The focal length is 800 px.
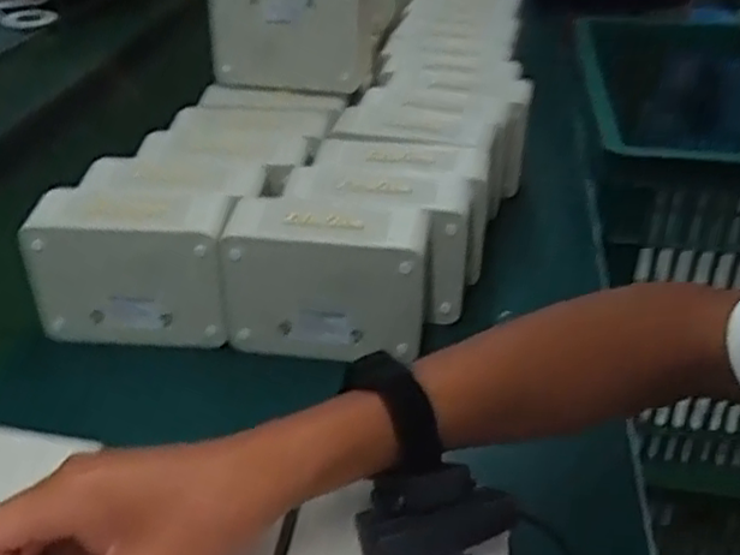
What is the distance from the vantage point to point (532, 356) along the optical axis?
41.0 centimetres

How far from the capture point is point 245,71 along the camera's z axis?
0.742 metres

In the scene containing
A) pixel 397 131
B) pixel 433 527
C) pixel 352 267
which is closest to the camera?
pixel 433 527

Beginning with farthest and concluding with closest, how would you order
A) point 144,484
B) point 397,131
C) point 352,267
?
point 397,131 > point 352,267 > point 144,484

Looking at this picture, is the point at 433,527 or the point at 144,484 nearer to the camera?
the point at 144,484

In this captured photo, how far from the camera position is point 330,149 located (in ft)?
2.080

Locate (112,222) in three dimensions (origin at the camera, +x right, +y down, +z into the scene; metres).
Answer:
(-0.175, -0.037, 0.536)

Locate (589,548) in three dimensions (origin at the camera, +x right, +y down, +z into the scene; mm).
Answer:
(105, 131, 392)

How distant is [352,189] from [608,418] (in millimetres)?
248

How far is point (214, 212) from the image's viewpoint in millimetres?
546

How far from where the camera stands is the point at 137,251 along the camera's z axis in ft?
1.774

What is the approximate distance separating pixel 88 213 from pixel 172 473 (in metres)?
0.277

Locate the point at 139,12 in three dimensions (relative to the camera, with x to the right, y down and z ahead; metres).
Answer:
(-0.383, -0.442, 1.317)

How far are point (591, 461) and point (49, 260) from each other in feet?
1.226

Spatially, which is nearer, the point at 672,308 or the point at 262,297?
the point at 672,308

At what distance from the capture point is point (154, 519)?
1.037ft

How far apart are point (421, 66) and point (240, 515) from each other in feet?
1.911

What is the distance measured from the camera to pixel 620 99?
1253mm

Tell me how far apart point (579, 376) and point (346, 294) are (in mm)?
181

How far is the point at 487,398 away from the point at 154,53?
3.674 feet

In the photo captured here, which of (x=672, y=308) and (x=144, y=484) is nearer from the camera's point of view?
(x=144, y=484)

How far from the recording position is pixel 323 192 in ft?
1.850

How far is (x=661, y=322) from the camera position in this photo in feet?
1.391
